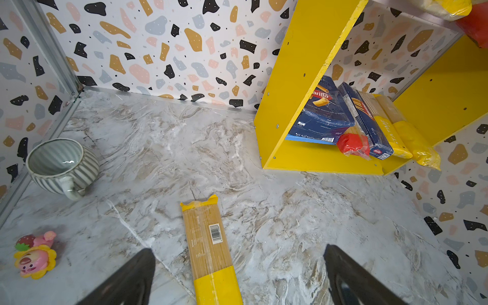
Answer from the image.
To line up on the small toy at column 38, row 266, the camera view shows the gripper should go down.
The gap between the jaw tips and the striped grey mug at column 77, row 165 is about 397 millimeters.
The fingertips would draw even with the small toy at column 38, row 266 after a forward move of 123 millimeters.
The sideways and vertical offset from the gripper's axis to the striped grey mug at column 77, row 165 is 313 millimeters left and 68 millimeters down.
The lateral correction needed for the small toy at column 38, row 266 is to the left.
